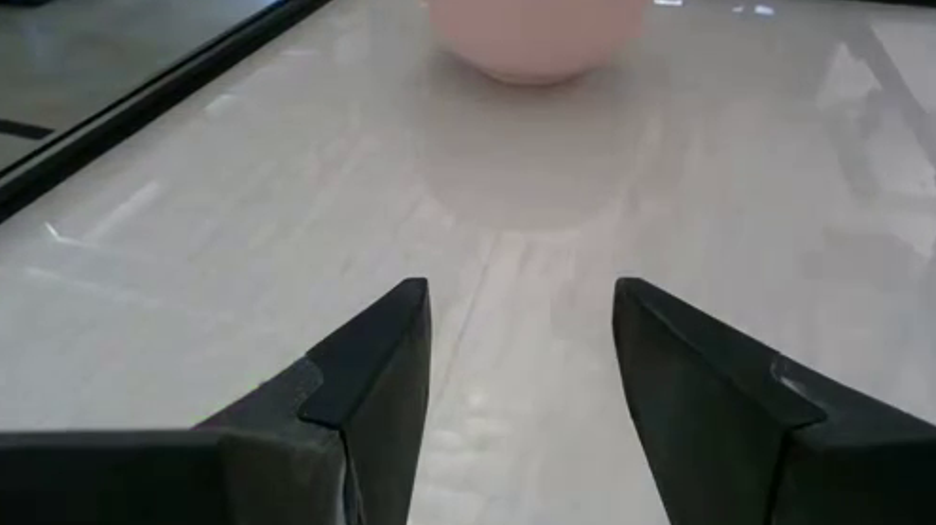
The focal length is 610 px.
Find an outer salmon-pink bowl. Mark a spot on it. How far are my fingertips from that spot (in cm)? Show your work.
Where the fingertips would meet: pixel (521, 309), depth ≈ 11.0 cm
Outer salmon-pink bowl: pixel (532, 29), depth ≈ 39.2 cm
Ahead = object depth - fingertip depth = 39.2 - 11.0 = 28.2 cm
Right of the fingertips ≈ 3.3 cm
Down from the fingertips ≈ -13.0 cm
Total distance = √(ahead² + right² + down²) = √(28.2² + 3.3² + (-13.0)²) = 31.2 cm
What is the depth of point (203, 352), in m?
0.262
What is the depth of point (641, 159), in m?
0.387
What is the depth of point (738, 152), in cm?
39.6
